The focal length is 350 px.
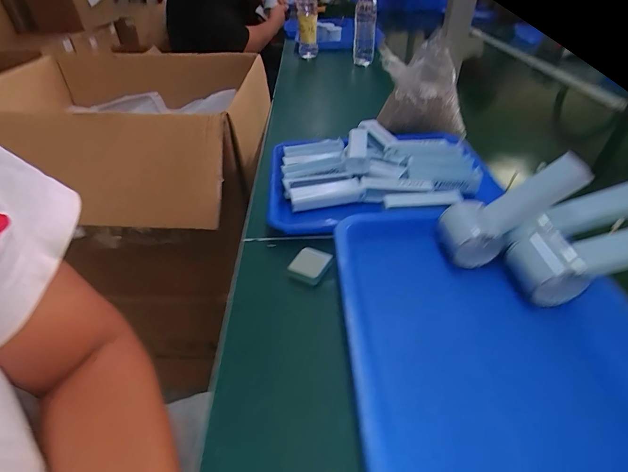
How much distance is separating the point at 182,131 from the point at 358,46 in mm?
906

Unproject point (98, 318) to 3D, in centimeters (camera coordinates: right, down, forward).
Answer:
(-16.7, 6.4, 27.0)

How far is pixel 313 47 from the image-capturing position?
1.236 meters

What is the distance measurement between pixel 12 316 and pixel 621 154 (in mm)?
1136

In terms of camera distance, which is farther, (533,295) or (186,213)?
(186,213)

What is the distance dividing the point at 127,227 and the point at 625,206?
63.6cm

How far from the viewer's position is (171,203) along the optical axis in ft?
1.752

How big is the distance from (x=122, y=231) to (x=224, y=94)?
0.371 meters

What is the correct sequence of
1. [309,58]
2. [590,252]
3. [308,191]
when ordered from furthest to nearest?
[309,58]
[308,191]
[590,252]

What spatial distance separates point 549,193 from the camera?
36.0cm

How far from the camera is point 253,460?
264mm

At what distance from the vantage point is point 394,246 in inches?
16.94

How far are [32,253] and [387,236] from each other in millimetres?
342

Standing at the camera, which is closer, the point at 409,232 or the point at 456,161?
the point at 409,232

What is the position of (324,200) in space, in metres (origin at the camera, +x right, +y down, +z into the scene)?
(0.015, -0.051, 0.504)

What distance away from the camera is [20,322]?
0.210 metres

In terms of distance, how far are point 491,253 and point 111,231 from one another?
52.6cm

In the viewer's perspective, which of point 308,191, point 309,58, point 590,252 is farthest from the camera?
point 309,58

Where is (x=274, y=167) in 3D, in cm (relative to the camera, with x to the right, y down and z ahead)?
(-6.2, -10.7, 55.0)

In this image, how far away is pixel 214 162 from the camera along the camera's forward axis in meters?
0.535

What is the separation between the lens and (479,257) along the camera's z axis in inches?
15.51

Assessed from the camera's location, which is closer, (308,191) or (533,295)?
(533,295)

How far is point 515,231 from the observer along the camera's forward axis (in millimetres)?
378
